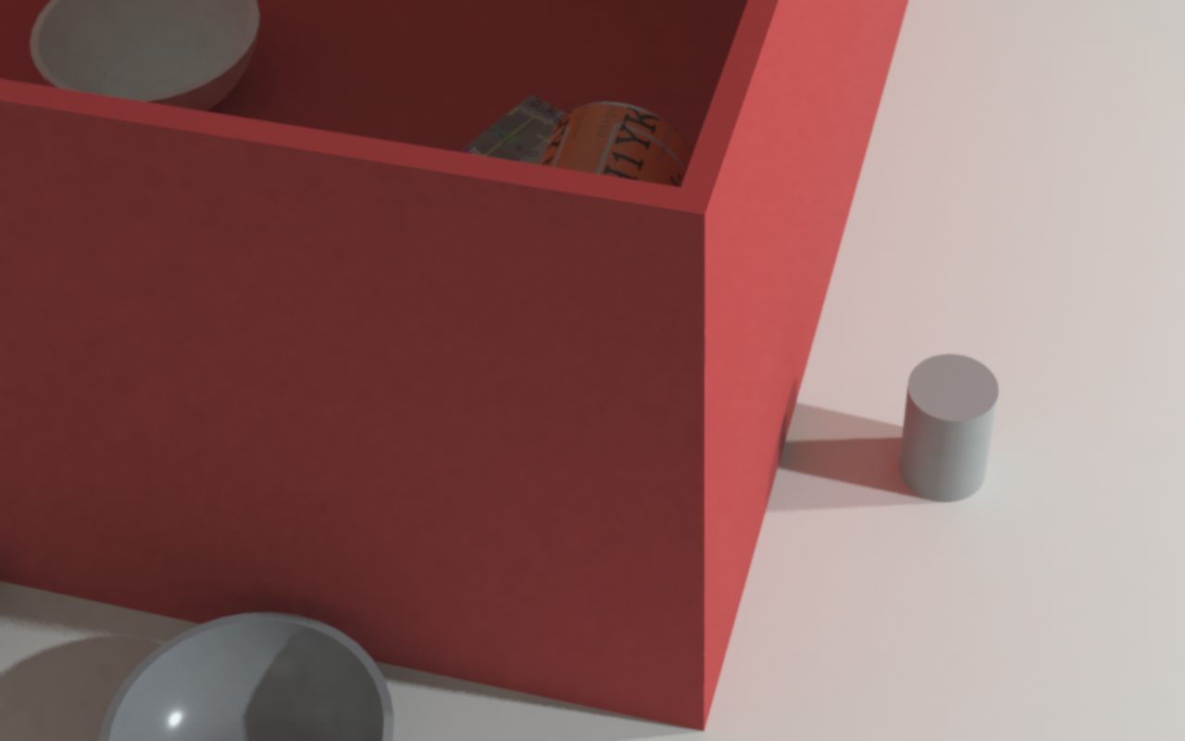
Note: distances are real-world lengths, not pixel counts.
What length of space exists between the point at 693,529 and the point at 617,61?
33.2 cm

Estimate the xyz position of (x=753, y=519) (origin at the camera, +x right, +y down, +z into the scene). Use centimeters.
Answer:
(5.2, 4.8, 68.3)

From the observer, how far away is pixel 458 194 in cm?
51.1

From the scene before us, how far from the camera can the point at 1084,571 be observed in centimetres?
69.2

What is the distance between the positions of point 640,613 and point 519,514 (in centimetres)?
5.0

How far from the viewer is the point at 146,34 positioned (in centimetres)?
87.9

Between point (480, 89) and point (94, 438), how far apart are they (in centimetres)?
28.5

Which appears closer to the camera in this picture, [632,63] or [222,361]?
[222,361]

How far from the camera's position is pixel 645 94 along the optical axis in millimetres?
854

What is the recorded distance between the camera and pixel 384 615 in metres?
0.657

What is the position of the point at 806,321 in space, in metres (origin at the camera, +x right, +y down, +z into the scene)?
(0.074, -0.017, 0.733)

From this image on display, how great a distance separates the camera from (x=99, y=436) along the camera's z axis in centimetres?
62.8

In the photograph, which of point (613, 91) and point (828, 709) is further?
point (613, 91)

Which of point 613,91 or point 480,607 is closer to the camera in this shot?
point 480,607

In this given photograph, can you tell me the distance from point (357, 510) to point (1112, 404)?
0.277 meters

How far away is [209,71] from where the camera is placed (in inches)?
34.15

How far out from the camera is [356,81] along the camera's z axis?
2.840ft
